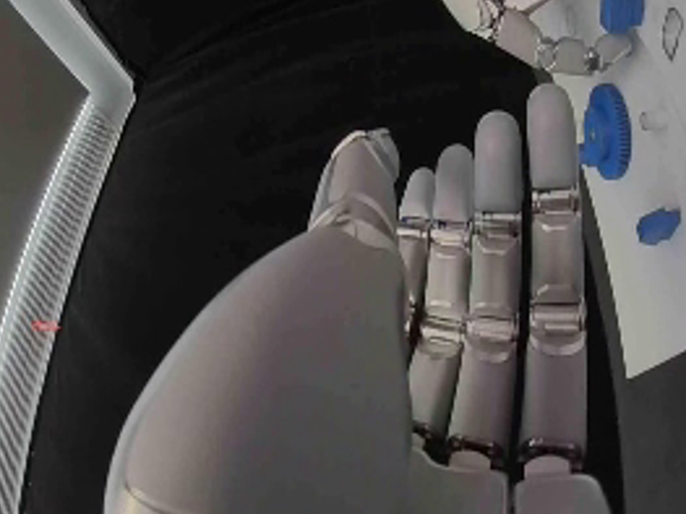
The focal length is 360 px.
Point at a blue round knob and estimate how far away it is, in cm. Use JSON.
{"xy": [606, 123], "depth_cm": 19.4}
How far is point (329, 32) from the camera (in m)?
1.054
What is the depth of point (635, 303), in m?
0.197
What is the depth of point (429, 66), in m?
0.839
